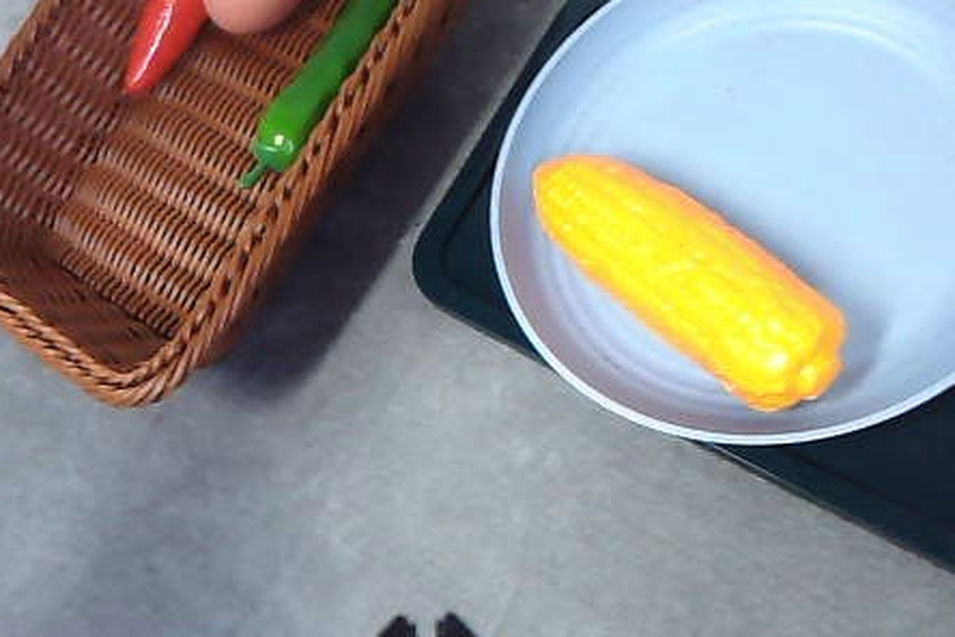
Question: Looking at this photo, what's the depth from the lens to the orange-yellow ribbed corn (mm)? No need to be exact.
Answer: The orange-yellow ribbed corn sits about 329 mm away.

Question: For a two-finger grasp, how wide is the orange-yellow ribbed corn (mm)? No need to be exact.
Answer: Around 43 mm across.

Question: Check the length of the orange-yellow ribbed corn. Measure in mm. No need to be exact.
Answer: Around 132 mm, longest side.

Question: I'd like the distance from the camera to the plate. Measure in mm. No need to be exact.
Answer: 373 mm.

